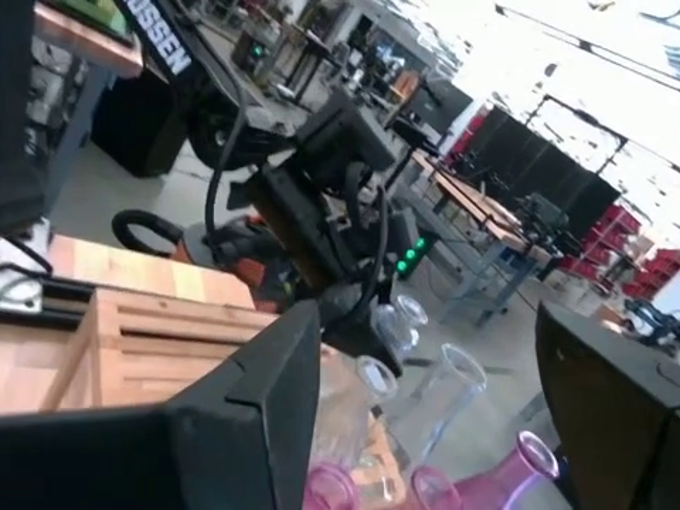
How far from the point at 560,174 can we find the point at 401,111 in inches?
58.71

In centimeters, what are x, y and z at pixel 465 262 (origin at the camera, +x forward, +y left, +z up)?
(347.8, -97.1, -5.9)

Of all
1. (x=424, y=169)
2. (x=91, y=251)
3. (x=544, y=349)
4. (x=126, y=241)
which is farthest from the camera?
(x=424, y=169)

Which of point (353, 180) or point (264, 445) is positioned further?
point (353, 180)

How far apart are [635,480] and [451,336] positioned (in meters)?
3.450

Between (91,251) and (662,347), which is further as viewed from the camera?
(662,347)

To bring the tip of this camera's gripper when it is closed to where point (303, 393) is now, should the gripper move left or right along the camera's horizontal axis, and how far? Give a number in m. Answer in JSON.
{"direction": "left", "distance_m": 0.027}

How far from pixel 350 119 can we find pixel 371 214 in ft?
0.264

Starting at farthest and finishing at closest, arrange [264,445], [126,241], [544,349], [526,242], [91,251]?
[526,242], [126,241], [91,251], [544,349], [264,445]

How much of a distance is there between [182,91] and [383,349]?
266 mm

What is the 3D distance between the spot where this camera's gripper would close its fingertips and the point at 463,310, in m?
3.983

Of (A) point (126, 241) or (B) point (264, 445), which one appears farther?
(A) point (126, 241)

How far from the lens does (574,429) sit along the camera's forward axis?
0.082m

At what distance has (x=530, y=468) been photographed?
0.300 meters

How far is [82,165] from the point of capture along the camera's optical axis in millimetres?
2488

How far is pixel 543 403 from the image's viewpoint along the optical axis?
119.95 inches

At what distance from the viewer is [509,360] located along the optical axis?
11.882 feet

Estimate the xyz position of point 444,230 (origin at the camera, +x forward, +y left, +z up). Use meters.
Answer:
(3.683, -0.851, 0.203)

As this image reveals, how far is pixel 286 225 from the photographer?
401mm

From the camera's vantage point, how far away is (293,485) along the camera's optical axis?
0.079 m

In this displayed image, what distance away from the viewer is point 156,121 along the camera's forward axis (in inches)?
101.79

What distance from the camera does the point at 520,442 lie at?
0.308 metres

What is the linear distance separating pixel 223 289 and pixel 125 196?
6.352ft

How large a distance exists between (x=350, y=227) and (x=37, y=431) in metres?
0.365

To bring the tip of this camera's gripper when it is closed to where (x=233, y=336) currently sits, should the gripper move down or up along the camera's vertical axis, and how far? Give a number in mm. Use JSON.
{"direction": "down", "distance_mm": 61}

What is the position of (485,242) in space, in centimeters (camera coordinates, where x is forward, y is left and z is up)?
(352.6, -114.4, 9.5)

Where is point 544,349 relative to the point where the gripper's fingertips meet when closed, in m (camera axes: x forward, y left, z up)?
(-0.016, -0.022, -0.002)
